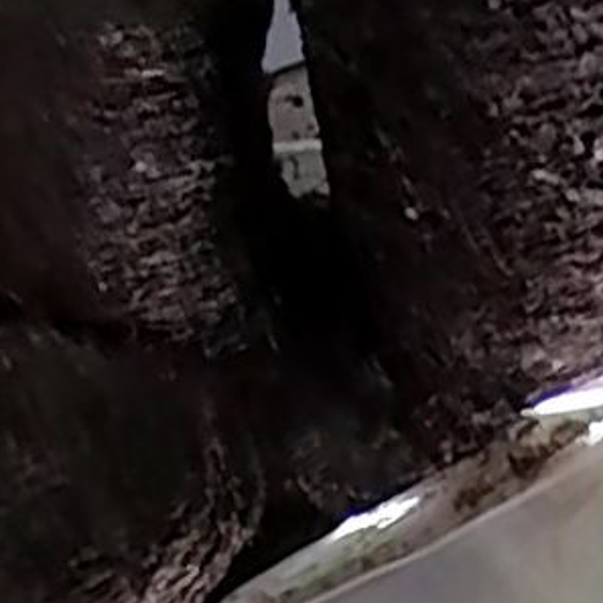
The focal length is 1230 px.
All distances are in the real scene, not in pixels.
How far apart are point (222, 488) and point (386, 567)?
86 mm

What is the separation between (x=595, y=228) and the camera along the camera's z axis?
588mm

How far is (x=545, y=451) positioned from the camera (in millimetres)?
655

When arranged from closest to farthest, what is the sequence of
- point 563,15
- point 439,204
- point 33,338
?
point 563,15
point 439,204
point 33,338

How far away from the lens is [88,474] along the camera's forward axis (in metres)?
0.577

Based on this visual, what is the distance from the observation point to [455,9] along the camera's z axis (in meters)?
0.514

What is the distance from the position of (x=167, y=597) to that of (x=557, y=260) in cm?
24.1

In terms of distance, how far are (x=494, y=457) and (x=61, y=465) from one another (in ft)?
0.730

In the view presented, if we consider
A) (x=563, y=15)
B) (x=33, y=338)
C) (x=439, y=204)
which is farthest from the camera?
(x=33, y=338)

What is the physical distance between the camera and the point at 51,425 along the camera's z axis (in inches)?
24.09

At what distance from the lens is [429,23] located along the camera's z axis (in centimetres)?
52.1

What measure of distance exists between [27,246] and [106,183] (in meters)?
0.066

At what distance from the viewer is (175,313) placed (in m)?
0.701

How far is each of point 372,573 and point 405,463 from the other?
0.074 metres

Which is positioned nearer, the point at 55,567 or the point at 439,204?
the point at 55,567

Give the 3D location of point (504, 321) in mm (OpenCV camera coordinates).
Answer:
(103, 10, 630)

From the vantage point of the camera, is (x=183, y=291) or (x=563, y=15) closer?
(x=563, y=15)

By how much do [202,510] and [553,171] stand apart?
0.723ft

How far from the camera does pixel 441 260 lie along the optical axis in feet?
1.994

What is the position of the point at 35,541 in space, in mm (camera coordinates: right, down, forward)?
(-118, 106, 549)

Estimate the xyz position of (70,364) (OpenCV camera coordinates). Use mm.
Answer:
(-120, 33, 642)

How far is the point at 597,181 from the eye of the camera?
57.2 cm

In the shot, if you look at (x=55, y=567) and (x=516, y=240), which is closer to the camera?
(x=55, y=567)
